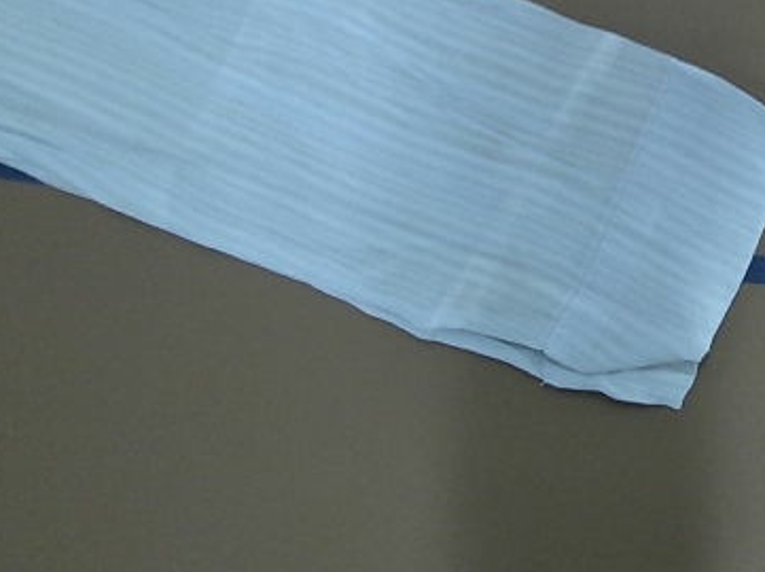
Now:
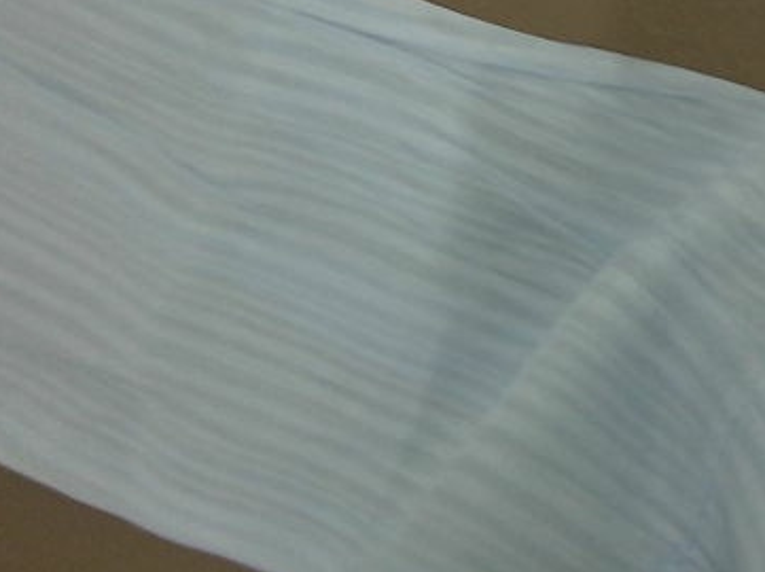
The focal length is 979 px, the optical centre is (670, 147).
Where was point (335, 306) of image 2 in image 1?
[299, 118]
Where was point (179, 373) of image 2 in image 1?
[211, 155]
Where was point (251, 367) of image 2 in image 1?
[251, 152]
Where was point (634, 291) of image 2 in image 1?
[463, 108]
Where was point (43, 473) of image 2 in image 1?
[133, 212]
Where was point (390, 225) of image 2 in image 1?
[331, 73]
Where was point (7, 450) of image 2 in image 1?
[112, 199]
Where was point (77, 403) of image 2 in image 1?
[153, 172]
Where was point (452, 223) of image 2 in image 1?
[365, 72]
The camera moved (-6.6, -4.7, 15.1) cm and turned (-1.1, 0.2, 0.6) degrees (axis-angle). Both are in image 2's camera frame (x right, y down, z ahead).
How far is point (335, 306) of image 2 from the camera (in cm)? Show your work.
Match in image 1: (299, 118)
Lens distortion: small
With the camera's turn undone = (299, 118) rotated by (1.1, -0.2, -0.6) degrees = (294, 103)
Shift in y = 103 - 306 = -203 px
Pixels from centre = 103 - 147 = -44 px
Depth = (focal length * move down - pixels from centre * move ahead) / shift = (979 * (-4.7) - (-44) * 15.1) / (-203) = (-4601.3 - (-664.4)) / (-203) = -3936.9 / (-203) = 19.4 cm
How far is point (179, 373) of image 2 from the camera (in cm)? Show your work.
Match in image 1: (211, 155)
Lens distortion: small
With the camera's turn undone = (211, 155) rotated by (1.1, -0.2, -0.6) degrees = (207, 141)
Shift in y = 141 - 373 = -232 px
Pixels from centre = 141 - 147 = -6 px
Depth = (focal length * move down - pixels from centre * move ahead) / shift = (979 * (-4.7) - (-6) * 15.1) / (-232) = (-4601.3 - (-90.6)) / (-232) = -4510.7 / (-232) = 19.4 cm
